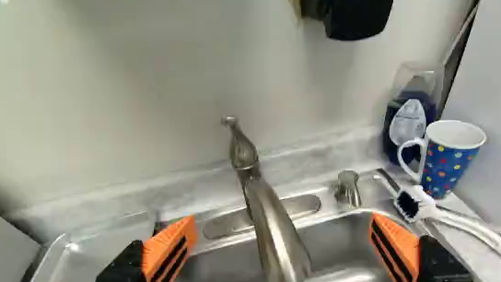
open gripper how much for the dotted mug (cm)?
Answer: 9.4 centimeters, roughly.
Kindly provide the distance between the tap seen at (x=285, y=258) and the dotted mug seen at (x=450, y=146). Report lengths in cm.
Answer: Just about 33.9 centimeters.
Give me the depth of the dotted mug. Report lengths in cm.
Answer: Somewhere near 36.2 centimeters.
Give the depth of the tap seen at (x=285, y=258) relative to the camera. Report lengths in cm.
Answer: The depth is 21.3 centimeters.
